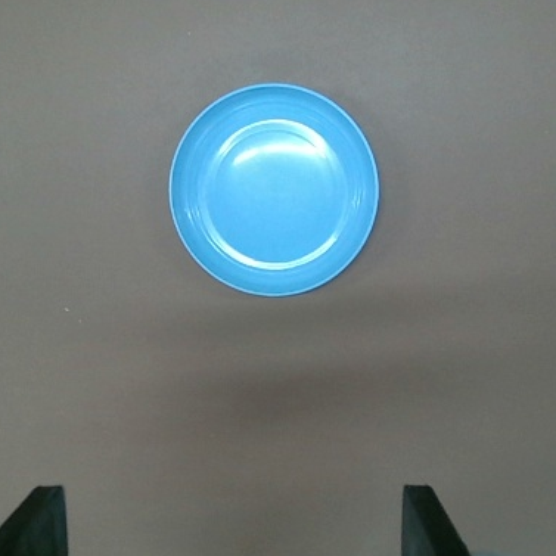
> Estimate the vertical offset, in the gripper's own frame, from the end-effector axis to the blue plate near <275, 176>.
up: 13cm
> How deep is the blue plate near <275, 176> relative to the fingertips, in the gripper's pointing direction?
about 40cm
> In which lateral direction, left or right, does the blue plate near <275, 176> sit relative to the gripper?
right
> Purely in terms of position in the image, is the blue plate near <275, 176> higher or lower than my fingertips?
higher
